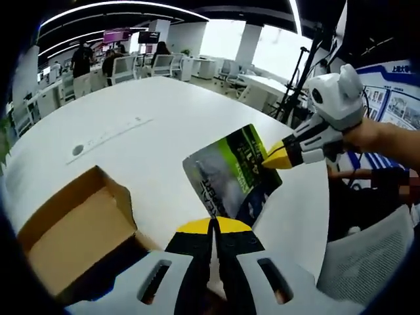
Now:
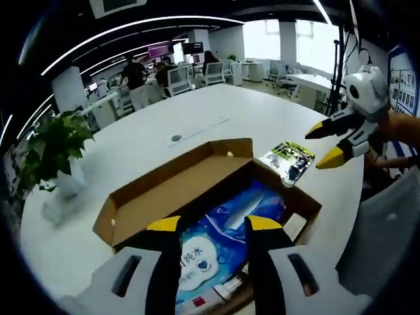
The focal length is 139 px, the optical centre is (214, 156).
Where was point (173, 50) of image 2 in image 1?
[129, 37]
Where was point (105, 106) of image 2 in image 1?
[49, 95]
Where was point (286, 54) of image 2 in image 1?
[243, 55]
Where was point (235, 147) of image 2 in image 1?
[118, 194]
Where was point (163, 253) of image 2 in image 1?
on the gripper
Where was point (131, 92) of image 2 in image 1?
[75, 81]
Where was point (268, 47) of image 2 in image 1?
[226, 46]
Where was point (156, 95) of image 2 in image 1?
[99, 85]
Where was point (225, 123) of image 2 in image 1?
[140, 128]
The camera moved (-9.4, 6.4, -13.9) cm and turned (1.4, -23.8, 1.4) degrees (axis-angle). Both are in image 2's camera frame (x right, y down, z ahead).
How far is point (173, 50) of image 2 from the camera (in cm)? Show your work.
In image 1: (129, 37)
Lens distortion: too large to triangulate
Estimated depth ~ 252.8 cm
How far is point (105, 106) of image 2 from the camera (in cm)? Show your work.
In image 1: (49, 95)
Lens distortion: too large to triangulate
Estimated depth ~ 202.5 cm
